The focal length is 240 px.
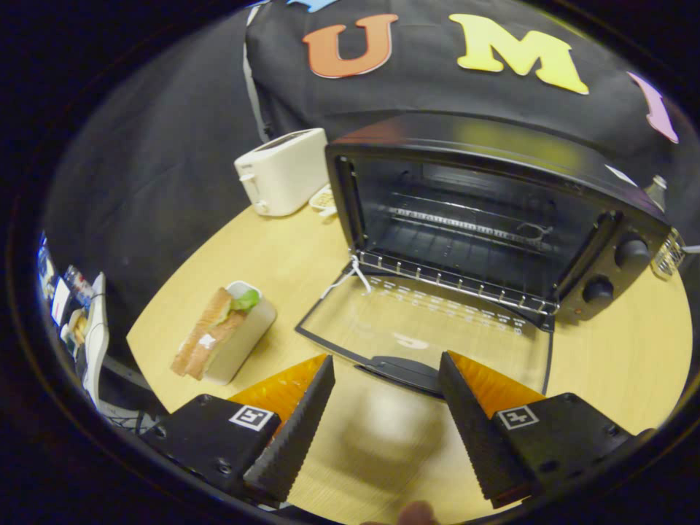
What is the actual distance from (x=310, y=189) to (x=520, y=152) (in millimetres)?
425

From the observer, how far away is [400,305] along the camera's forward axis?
280 mm

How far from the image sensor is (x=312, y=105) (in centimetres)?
57.8

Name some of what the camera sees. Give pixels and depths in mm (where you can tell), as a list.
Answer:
- small plate (324, 199): 488 mm
- bottle (656, 191)
- black toaster oven (499, 211)
- wooden table (616, 357)
- glass jar (671, 252)
- white holder (244, 339): 249 mm

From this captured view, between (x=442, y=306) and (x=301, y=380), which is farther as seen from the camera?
(x=442, y=306)

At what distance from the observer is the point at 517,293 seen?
0.201 meters

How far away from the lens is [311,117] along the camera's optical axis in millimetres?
614

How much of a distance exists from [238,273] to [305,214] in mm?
199

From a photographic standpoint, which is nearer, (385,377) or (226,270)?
(385,377)

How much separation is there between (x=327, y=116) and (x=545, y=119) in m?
0.625

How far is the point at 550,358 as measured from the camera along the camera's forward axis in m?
0.168

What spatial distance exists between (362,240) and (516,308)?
0.687ft

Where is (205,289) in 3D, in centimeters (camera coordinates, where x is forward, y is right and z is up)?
(37.6, -27.6, -5.4)

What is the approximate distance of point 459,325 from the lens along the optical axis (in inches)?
9.41

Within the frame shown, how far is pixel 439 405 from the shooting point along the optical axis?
0.587ft

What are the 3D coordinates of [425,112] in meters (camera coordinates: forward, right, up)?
(0.471, 0.175, 0.456)

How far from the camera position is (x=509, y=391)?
7.6cm

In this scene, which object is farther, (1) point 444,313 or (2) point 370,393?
(1) point 444,313
